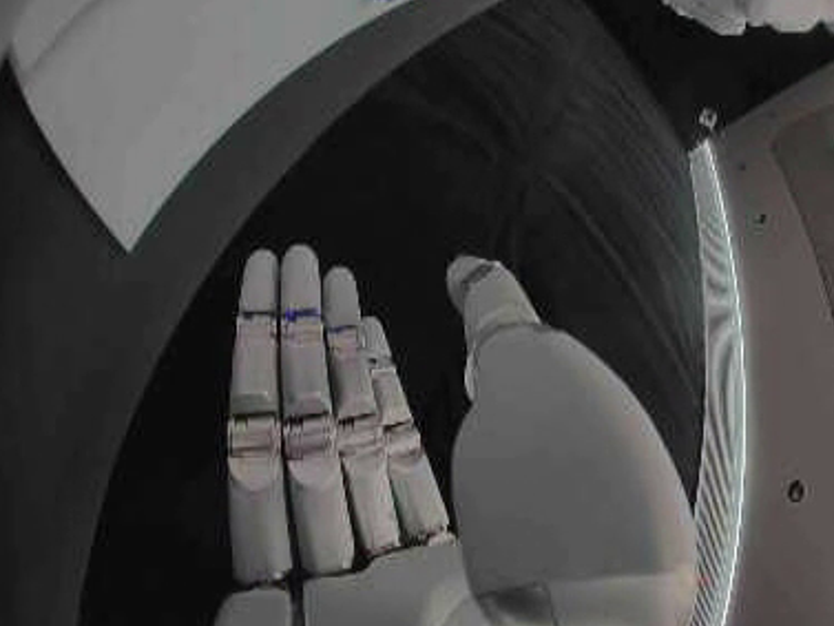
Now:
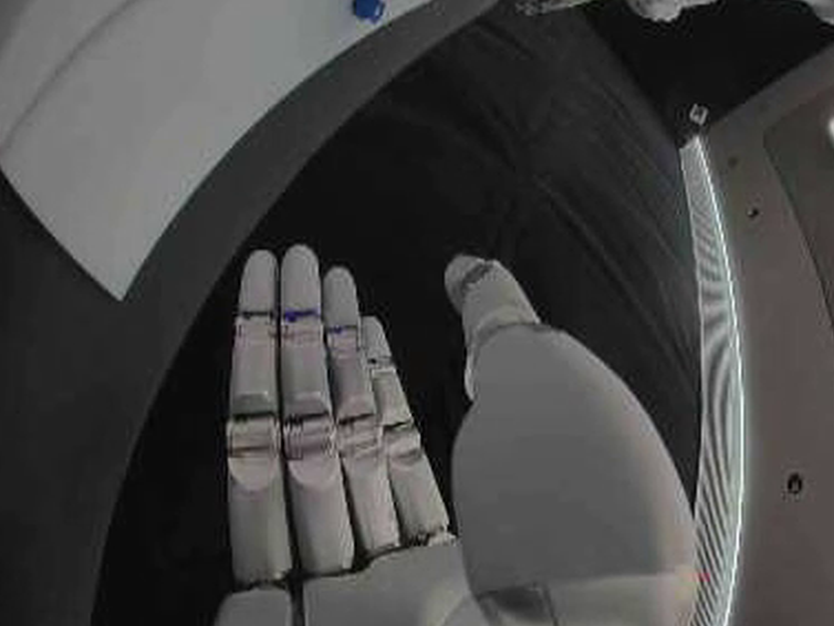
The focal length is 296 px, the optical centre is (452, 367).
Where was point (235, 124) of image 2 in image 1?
[250, 89]
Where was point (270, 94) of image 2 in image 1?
[286, 62]
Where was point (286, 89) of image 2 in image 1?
[301, 60]
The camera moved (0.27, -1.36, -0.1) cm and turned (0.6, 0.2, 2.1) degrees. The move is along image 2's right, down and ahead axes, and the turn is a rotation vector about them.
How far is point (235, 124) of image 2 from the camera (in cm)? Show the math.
Same point in image 1: (250, 89)
Lens distortion: too large to triangulate
Depth ≈ 13.3 cm
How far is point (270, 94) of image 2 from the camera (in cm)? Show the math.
Same point in image 1: (286, 62)
Lens distortion: too large to triangulate
Depth ≈ 14.6 cm
